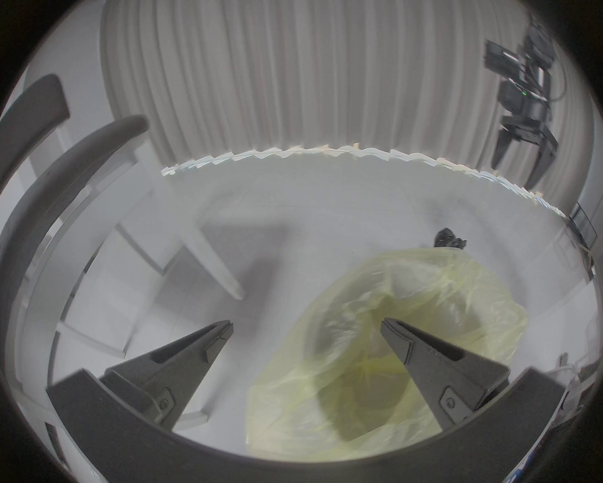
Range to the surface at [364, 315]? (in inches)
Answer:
6in
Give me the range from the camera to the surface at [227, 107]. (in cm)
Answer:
91cm
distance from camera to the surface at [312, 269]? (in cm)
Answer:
47cm
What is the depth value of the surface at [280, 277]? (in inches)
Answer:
18in
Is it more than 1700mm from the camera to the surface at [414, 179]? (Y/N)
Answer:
N
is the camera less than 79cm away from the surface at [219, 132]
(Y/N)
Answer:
N
